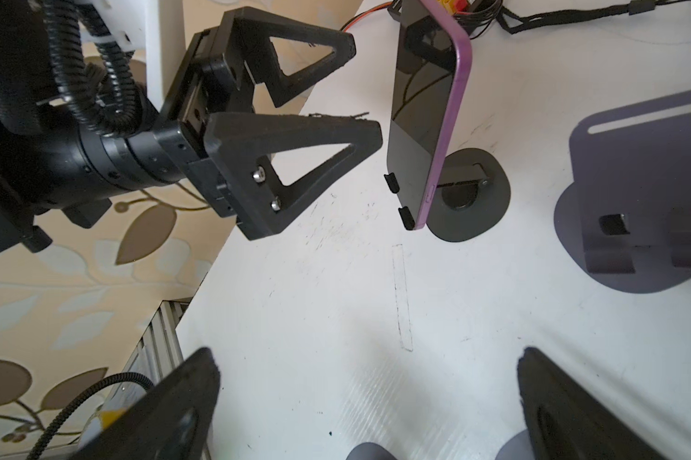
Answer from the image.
Query: To get the tool pointing straight at the purple-edged phone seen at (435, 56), which way do I go and by how much? In inches, please. No need to be exact.
Result: right by 1in / up by 3in
Query: Sideways move to line up with the grey stand seen at (472, 197), please. In inches, please. No need to be exact.
Result: right by 4in
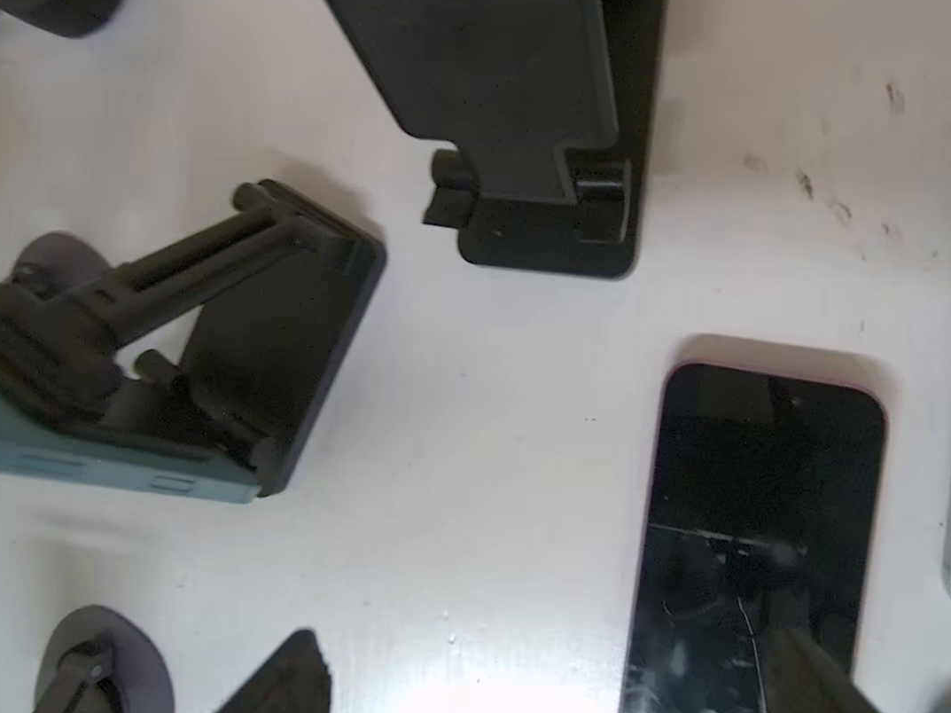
Query: To get the tool pointing straight at the black folding phone stand seen at (494, 7), which way do I go and by how much? In inches, please. No need to be exact.
Result: left by 0in / up by 3in
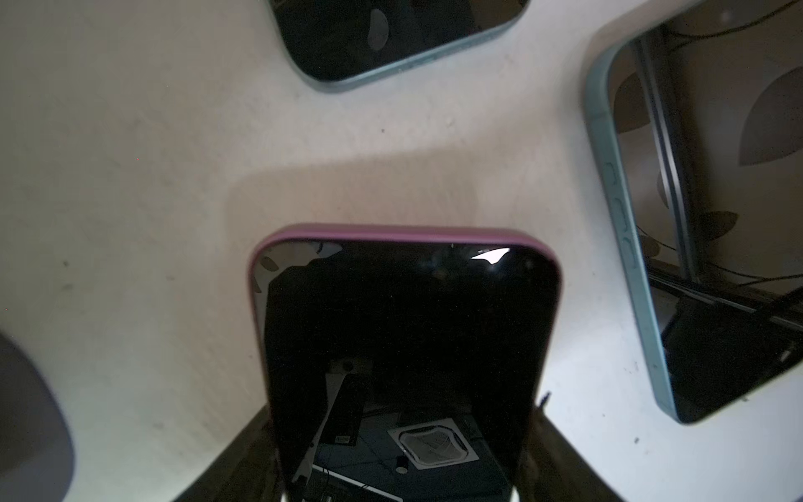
Query: To get the tool pointing straight at the phone seen at (349, 40), which way do I go and by how much? In inches, please. No need to be exact.
Result: left by 0in / up by 4in
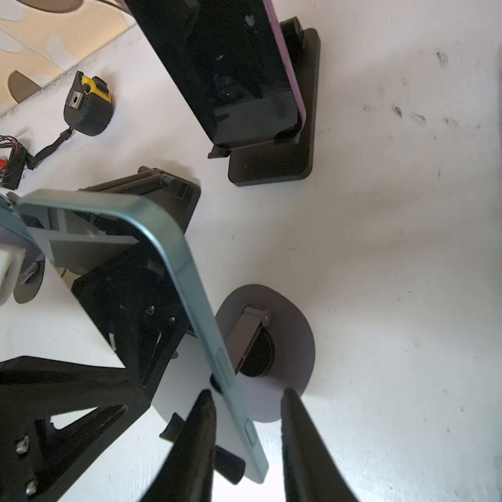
Query: To get the tool pointing straight at the phone seen at (217, 42), which way do I go and by how much? In inches, please. No need to be exact.
Result: left by 1in / up by 4in
